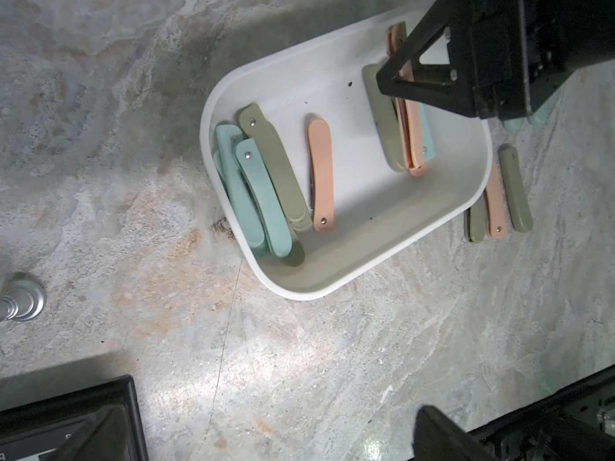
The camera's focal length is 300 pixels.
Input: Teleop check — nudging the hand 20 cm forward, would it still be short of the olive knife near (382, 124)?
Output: Yes
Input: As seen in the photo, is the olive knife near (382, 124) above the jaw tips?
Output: Yes
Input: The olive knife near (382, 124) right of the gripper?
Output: Yes
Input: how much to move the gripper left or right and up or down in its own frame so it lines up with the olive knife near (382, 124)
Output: 11.5 cm to the right, 6.1 cm up
